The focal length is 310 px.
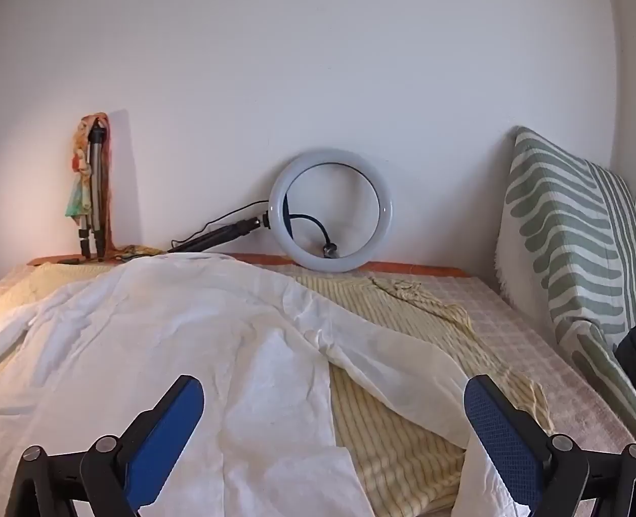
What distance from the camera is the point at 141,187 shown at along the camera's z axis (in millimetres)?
587

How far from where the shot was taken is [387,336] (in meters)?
0.405

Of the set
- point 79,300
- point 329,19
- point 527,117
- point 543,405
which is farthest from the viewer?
point 527,117

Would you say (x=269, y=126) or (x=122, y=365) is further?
(x=269, y=126)

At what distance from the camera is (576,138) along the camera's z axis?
0.624 meters

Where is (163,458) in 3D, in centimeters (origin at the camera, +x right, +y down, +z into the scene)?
(-4.6, 5.6, 6.8)

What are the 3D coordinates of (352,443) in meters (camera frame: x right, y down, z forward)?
(0.031, 0.173, 0.253)

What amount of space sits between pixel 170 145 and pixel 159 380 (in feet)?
1.560

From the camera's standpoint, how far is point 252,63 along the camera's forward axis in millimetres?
520

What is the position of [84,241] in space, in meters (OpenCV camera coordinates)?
(-0.528, -0.052, 0.556)

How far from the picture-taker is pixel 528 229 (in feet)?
1.861

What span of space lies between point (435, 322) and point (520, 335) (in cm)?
17.0

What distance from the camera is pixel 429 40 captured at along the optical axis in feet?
1.697

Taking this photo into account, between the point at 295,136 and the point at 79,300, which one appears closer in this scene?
the point at 79,300

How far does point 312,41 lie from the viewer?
510 millimetres

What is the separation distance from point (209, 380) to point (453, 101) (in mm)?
695

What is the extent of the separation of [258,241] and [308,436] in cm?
46.4

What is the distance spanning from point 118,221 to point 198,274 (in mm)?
292

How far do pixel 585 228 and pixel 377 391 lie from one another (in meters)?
0.605

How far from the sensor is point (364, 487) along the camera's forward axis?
20.6 cm

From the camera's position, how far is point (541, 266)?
1.748 feet

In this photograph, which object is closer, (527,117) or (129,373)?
(129,373)

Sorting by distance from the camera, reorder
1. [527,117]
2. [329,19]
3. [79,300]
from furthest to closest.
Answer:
[527,117]
[329,19]
[79,300]
